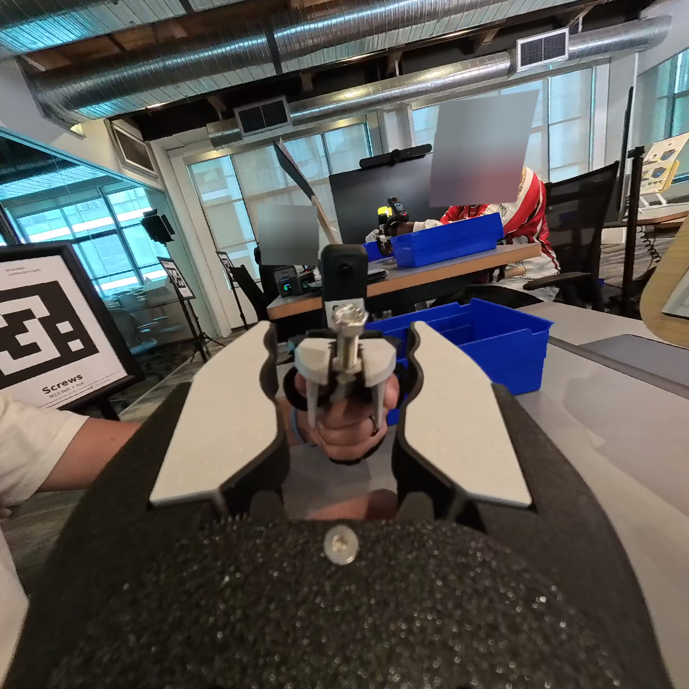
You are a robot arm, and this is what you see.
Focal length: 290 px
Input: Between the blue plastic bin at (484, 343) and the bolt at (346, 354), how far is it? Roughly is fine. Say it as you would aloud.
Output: Twenty-nine centimetres
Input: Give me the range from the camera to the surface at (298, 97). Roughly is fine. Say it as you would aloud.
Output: Three hundred ninety-seven centimetres
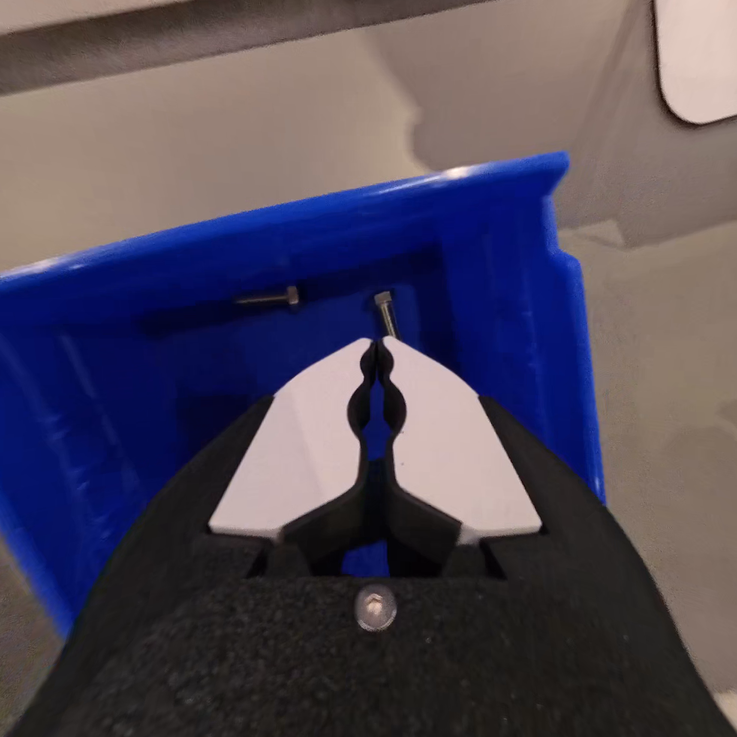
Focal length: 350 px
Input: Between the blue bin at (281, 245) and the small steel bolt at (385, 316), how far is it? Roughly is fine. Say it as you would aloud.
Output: Nine centimetres
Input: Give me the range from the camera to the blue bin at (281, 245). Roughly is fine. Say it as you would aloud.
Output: Thirteen centimetres
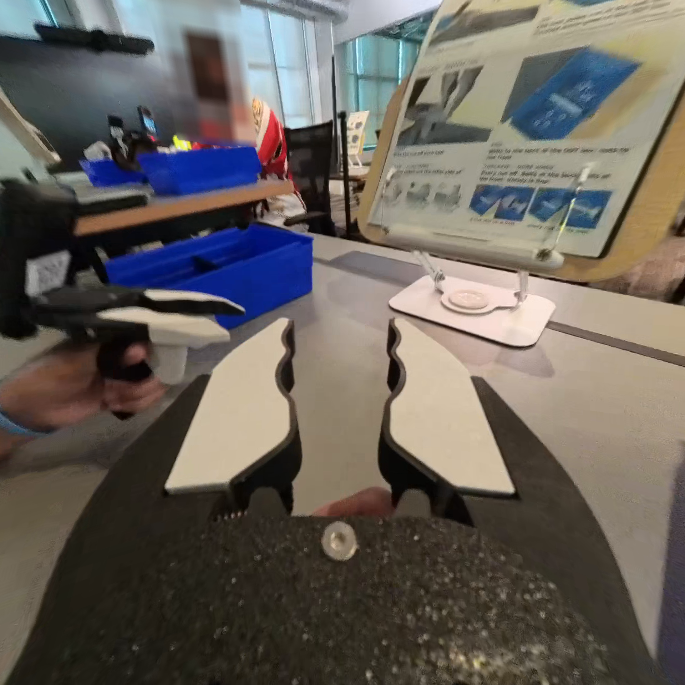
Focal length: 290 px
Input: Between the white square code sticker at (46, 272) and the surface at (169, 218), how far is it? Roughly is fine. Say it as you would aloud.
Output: Fifty-eight centimetres
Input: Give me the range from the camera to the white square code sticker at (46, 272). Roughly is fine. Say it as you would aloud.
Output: Twenty-three centimetres
